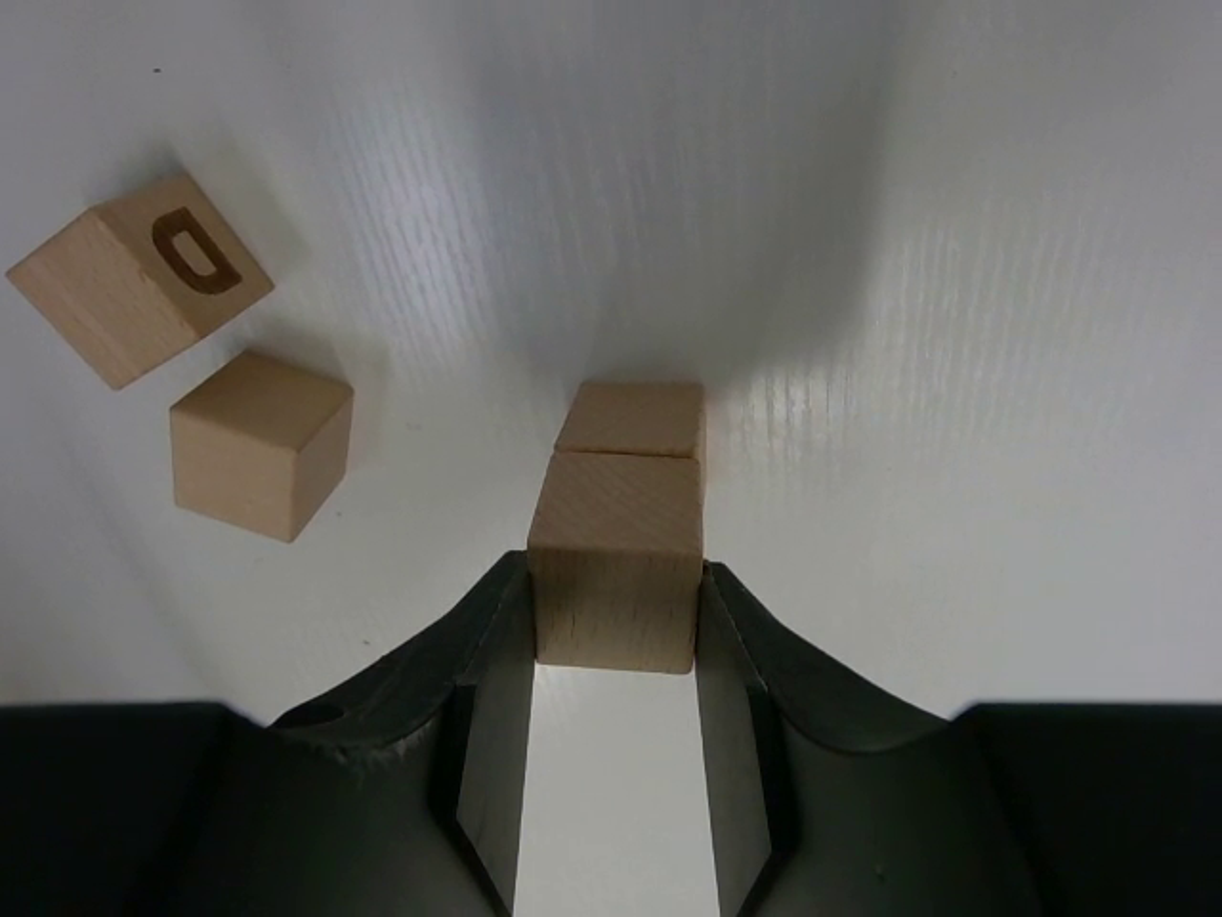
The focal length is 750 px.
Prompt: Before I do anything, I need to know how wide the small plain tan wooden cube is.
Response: 30 millimeters.

